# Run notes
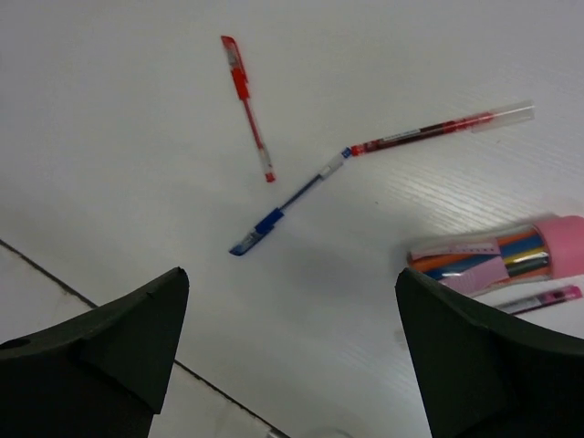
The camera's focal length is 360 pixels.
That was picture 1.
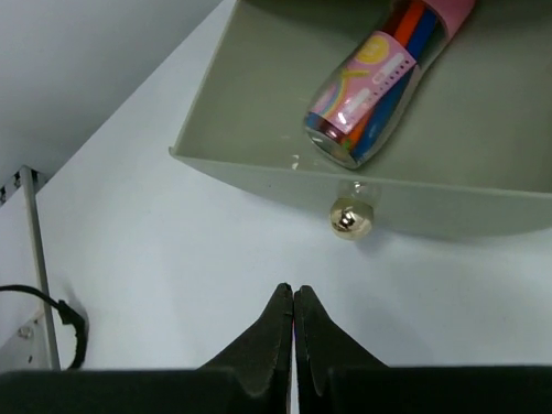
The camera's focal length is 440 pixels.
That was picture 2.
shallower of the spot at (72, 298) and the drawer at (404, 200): the drawer at (404, 200)
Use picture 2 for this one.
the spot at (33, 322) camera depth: 42 cm
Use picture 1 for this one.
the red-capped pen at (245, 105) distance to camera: 34 cm
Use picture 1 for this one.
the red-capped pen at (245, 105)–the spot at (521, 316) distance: 30 cm
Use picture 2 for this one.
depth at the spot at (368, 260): 27 cm
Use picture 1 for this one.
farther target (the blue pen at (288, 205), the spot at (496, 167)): the blue pen at (288, 205)
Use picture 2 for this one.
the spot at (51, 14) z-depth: 51 cm
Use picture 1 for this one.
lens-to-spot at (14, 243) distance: 45 cm
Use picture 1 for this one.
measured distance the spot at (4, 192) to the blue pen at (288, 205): 39 cm
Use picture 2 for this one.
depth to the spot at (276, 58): 29 cm
